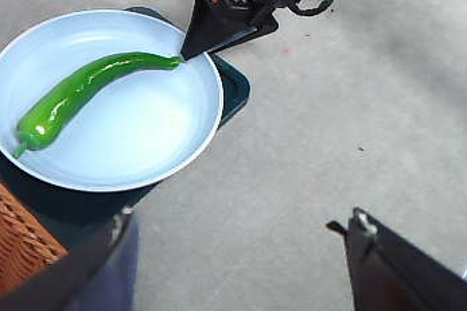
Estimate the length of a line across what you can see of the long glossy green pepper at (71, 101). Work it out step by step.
Real size ≈ 14.0 cm
Endpoints: (16, 135), (150, 54)
Size in pixels = √((150 - 16)² + (135 - 54)²) = 157 px
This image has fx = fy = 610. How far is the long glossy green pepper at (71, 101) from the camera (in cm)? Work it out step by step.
Depth = focal length · real size / size in pixels = 610 · 14.0 / 157 = 54.4 cm
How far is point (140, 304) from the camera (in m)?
0.444
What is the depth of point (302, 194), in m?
0.525
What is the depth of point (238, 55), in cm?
61.6
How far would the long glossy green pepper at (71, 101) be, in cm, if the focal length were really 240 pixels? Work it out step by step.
Depth = focal length · real size / size in pixels = 240 · 14.0 / 157 = 21.4 cm
